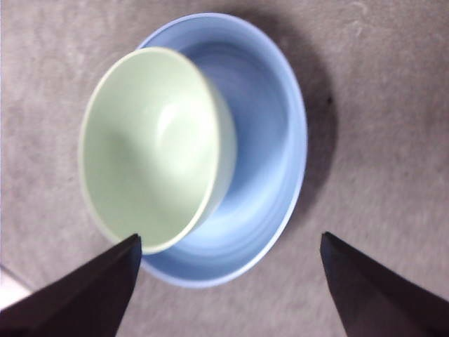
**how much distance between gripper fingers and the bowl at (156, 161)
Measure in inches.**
It's 6.9 in.

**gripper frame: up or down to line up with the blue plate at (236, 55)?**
Move up.

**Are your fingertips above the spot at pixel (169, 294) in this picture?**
Yes.

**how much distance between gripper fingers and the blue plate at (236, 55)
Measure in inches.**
It's 6.4 in.

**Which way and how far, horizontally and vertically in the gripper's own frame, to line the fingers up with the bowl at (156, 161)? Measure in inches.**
You'd move 2.6 in to the left and 1.0 in down.

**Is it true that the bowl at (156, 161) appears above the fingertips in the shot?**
Yes.

